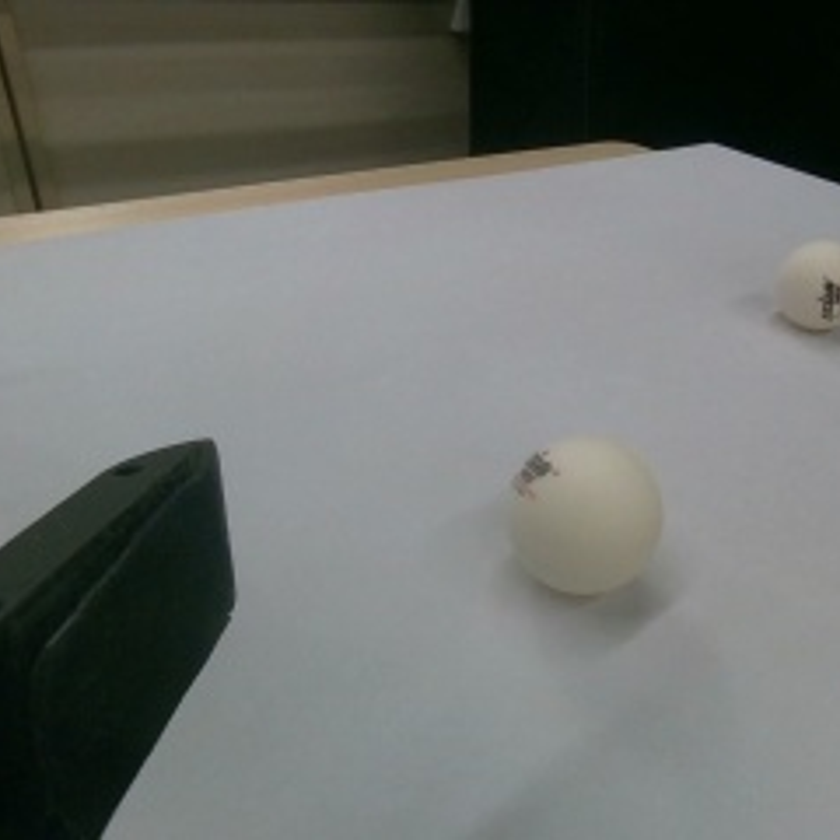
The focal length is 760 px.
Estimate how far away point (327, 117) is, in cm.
159.3
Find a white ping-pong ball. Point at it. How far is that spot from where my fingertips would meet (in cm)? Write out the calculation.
Where the fingertips would meet: at (572, 470), depth ≈ 11.4 cm
White ping-pong ball: at (586, 498), depth ≈ 17.9 cm
Ahead = object depth − fingertip depth = 17.9 − 11.4 = 6.5 cm
Right of the fingertips ≈ 0.9 cm
Down from the fingertips ≈ 1.1 cm
Distance = √(ahead² + right² + down²) = √(6.5² + 0.9² + 1.1²) = 6.7 cm
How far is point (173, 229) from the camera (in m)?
0.380
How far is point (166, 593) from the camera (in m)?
0.074
